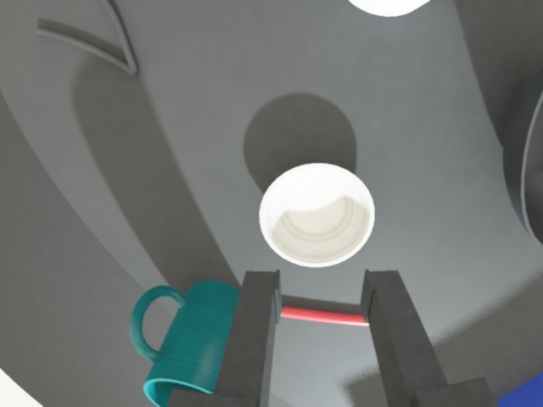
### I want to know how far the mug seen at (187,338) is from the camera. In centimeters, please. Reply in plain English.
Its depth is about 20.2 centimeters.

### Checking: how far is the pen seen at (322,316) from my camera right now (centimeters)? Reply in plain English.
26.4 centimeters, roughly.

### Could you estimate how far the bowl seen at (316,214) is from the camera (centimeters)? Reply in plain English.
It's roughly 22.8 centimeters from the lens.

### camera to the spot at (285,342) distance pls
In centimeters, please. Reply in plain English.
The camera is 29.7 centimeters from the spot at (285,342).

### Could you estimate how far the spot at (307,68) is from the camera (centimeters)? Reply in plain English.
Its depth is about 18.9 centimeters.

